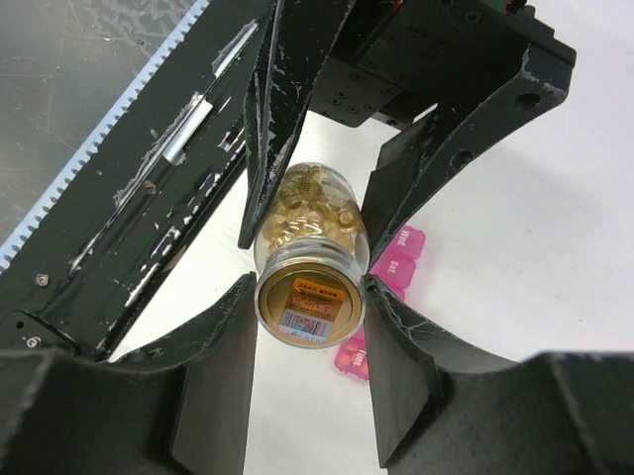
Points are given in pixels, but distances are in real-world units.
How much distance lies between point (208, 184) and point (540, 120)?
34.4 cm

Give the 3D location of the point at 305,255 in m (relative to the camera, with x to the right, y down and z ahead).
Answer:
(-0.004, 0.006, 0.128)

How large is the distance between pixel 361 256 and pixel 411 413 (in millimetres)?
93

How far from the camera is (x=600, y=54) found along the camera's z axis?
0.41m

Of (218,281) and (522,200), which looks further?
(522,200)

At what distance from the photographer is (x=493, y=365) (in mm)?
61

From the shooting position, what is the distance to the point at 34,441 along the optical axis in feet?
0.11

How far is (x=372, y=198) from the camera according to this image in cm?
19.3

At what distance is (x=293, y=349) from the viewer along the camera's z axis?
0.35 metres

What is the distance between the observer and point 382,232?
0.17 meters

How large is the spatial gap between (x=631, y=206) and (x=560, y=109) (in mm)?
123

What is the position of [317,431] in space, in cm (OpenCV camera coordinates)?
(0.0, 17.5, 34.7)

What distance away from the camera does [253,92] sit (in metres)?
0.17

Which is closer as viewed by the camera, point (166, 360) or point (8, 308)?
point (166, 360)

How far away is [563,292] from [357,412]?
9.13 inches

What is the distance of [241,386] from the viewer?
0.11 meters

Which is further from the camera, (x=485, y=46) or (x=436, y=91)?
(x=436, y=91)

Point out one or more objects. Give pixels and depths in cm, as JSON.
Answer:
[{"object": "magenta-pink compartment strip", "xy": [398, 259], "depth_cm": 34.8}]
